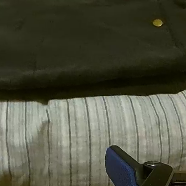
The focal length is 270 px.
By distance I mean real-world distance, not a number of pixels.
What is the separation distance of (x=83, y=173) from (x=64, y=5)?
252mm

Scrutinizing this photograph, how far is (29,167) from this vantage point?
0.838 ft

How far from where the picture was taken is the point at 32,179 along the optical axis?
0.850ft

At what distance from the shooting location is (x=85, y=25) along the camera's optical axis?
36.5 centimetres

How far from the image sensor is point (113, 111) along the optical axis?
28.3cm

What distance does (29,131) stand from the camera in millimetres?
261

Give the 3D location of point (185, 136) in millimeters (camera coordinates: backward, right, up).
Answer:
(-283, 105, -48)

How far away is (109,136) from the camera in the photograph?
27.0cm

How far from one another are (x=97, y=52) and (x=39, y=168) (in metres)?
0.155

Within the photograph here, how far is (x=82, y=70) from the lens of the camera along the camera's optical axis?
0.292 metres

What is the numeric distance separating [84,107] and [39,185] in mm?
94

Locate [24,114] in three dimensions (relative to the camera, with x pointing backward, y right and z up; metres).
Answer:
(-0.273, -0.072, -0.023)

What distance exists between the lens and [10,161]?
250mm

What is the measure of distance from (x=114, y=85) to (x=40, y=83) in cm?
8.4

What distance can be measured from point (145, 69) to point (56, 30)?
13.5 cm

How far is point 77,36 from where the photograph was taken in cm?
34.8

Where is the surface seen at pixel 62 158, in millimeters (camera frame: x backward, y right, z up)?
(-262, -30, -66)

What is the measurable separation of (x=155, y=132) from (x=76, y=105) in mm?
90
